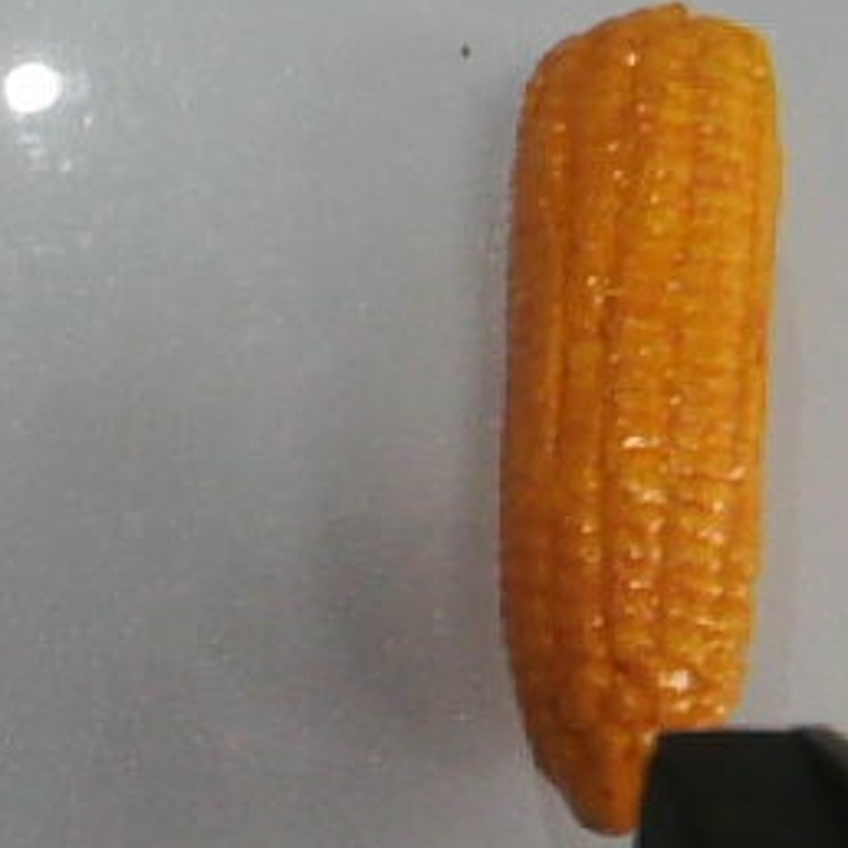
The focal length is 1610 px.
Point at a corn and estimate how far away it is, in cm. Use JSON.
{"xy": [645, 182], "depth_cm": 26.0}
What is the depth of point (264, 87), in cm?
32.0
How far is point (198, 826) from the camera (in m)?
0.275
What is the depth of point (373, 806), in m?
0.274
